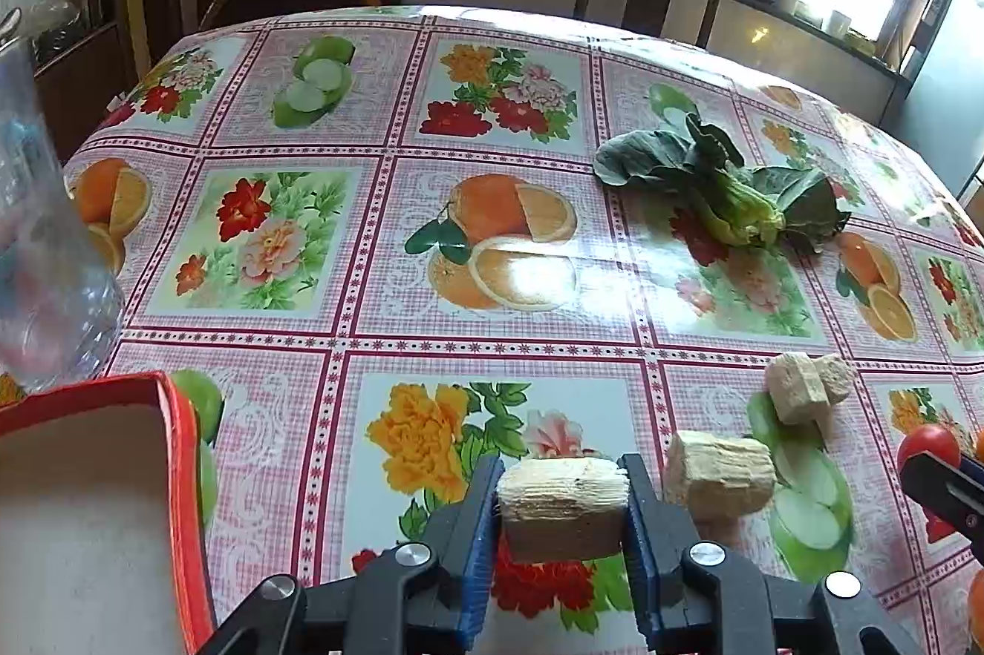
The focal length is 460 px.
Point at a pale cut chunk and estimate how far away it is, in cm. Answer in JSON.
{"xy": [562, 502], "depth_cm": 10.0}
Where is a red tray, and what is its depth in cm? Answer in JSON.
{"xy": [183, 457], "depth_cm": 9.9}
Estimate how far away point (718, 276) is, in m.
0.224
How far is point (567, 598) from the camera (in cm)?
12.5
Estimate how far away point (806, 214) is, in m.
0.254
